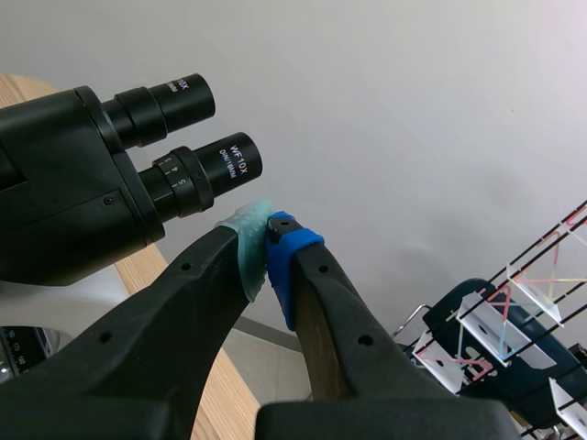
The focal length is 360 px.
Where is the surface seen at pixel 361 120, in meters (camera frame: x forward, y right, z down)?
(1.046, 0.182, -0.285)

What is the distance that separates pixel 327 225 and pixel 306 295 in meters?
1.182

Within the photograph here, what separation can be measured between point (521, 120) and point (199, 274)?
1.210 m

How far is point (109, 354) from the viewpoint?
0.060 m

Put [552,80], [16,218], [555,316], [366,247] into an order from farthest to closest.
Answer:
1. [366,247]
2. [552,80]
3. [555,316]
4. [16,218]

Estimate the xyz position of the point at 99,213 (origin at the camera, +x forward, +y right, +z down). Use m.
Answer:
(0.156, -0.087, -0.002)

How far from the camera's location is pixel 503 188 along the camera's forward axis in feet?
3.833

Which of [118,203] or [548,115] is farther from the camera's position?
[548,115]

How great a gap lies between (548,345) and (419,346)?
326 millimetres

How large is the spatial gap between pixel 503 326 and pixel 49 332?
3.142 ft

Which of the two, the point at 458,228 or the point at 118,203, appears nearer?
the point at 118,203

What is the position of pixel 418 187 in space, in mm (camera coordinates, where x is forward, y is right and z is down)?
(1171, 390, -100)

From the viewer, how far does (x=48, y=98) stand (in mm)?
152

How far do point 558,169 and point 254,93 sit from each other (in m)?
0.977

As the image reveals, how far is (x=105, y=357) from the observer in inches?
2.35

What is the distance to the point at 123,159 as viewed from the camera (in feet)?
0.524

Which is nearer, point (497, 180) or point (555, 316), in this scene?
point (555, 316)

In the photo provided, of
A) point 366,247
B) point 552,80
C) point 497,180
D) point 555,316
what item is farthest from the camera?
point 366,247

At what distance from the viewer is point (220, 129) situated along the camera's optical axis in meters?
1.055

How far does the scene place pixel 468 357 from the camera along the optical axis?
1.008m

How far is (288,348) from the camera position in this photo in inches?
66.53

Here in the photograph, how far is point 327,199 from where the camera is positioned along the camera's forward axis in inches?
47.28

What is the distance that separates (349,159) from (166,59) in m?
0.588
